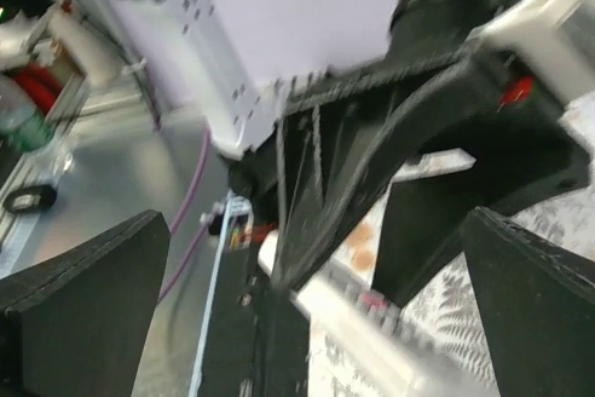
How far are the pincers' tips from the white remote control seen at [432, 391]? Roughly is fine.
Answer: 6 cm
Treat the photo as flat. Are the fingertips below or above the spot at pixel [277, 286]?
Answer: above
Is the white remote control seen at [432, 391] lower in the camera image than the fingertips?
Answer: yes
